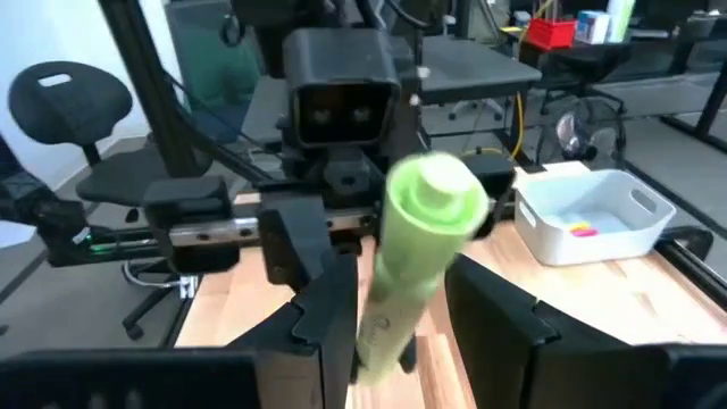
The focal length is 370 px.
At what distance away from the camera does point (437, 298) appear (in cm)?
52.9

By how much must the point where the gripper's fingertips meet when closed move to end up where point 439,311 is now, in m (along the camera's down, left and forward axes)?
(0.130, -0.082, 0.400)

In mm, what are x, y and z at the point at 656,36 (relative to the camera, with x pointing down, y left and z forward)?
(-936, -1583, 2030)

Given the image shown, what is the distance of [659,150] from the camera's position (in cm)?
265.2

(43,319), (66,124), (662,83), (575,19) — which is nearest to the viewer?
(66,124)

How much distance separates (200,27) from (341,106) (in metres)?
2.62

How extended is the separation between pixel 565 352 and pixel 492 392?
0.03 meters

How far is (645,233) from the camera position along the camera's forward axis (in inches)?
21.10

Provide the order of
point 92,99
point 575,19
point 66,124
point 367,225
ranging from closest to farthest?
point 367,225
point 66,124
point 92,99
point 575,19

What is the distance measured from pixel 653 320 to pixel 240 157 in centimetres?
62.0

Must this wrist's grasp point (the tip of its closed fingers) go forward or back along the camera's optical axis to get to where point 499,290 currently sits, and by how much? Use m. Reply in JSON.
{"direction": "back", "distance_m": 0.030}

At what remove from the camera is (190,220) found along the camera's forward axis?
17.6 cm

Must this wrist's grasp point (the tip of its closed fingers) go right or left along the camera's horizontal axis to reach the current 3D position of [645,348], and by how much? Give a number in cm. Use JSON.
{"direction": "right", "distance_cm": 1.8}

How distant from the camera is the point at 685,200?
213.1cm

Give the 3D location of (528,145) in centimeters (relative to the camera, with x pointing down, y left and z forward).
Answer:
(-42.7, -113.9, 266.3)

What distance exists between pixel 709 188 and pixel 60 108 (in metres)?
3.36

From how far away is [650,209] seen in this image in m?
0.57

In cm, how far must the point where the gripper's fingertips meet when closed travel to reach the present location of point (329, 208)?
8.8

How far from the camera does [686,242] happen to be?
1.845 feet

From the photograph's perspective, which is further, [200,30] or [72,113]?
[200,30]

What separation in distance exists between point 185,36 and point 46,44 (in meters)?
0.80

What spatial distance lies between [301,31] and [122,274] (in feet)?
7.72

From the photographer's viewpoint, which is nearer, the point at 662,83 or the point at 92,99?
the point at 92,99

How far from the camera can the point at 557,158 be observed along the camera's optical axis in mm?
1942

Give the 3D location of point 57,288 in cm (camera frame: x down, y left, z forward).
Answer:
(45.1, 170.5, 197.0)

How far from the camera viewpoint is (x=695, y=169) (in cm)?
239.5

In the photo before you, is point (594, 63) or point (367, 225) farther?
point (594, 63)
